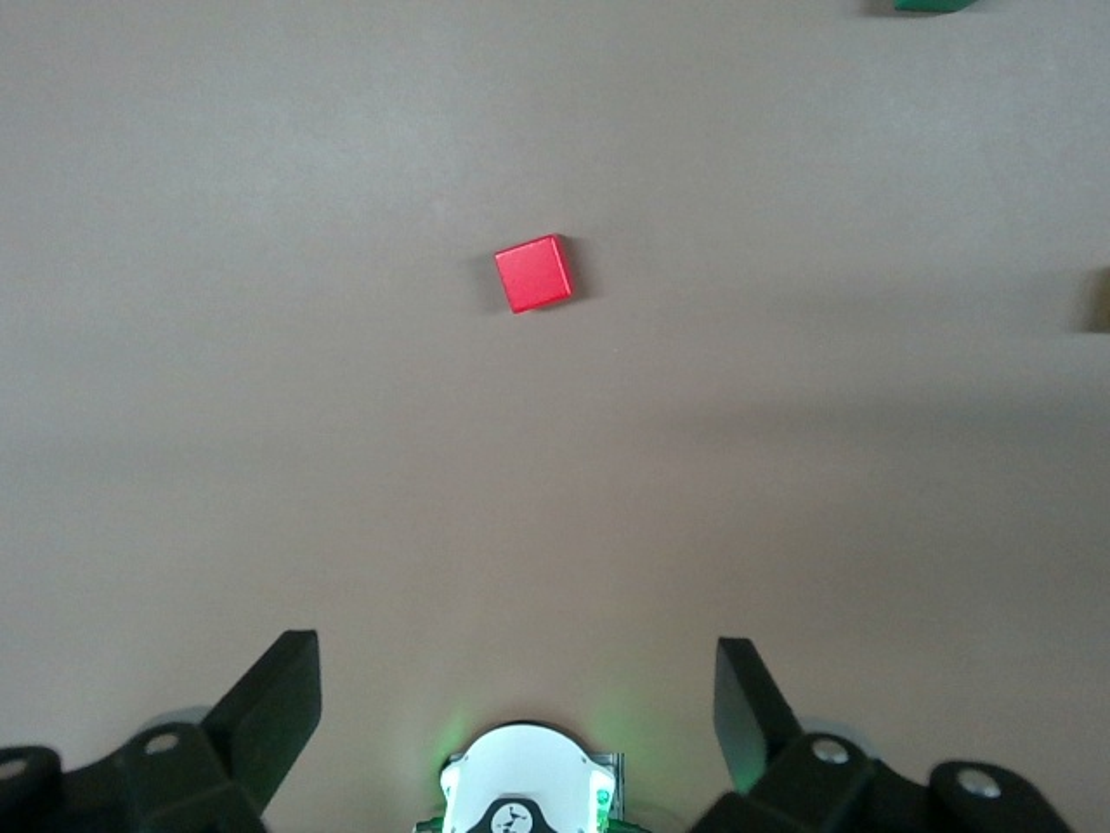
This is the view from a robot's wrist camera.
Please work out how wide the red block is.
Just about 52 millimeters.

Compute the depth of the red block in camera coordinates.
The red block sits about 525 millimeters away.

